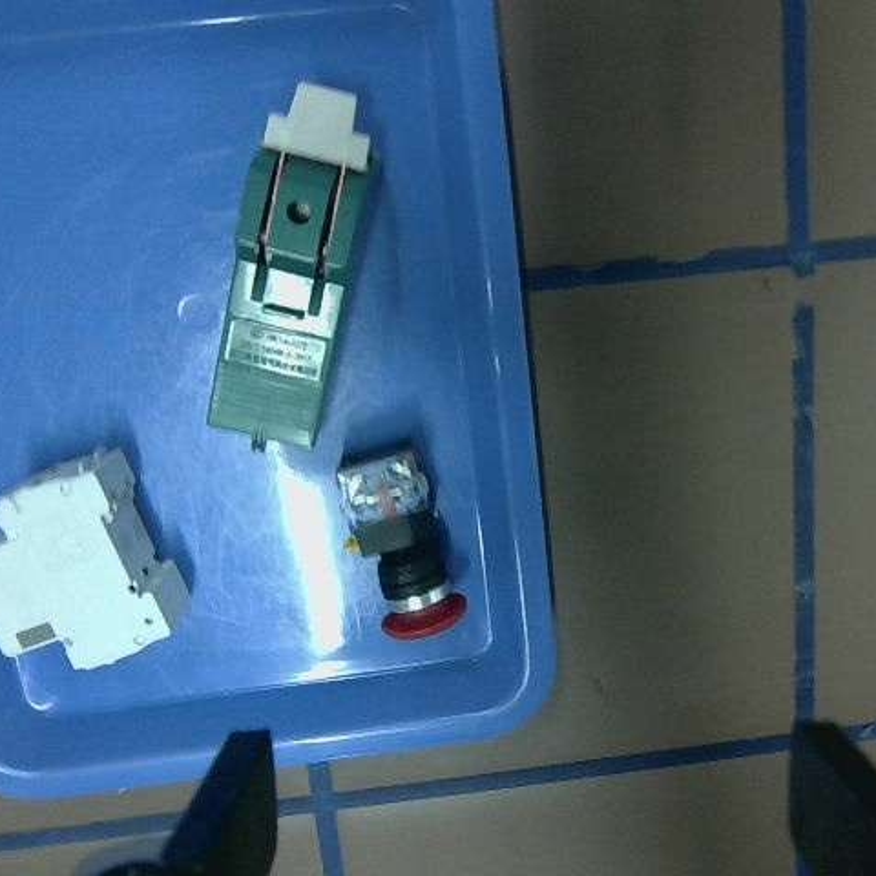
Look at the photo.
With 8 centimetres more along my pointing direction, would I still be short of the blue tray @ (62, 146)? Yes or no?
Yes.
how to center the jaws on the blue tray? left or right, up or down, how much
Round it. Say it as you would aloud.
Sixteen centimetres left; fifteen centimetres up.
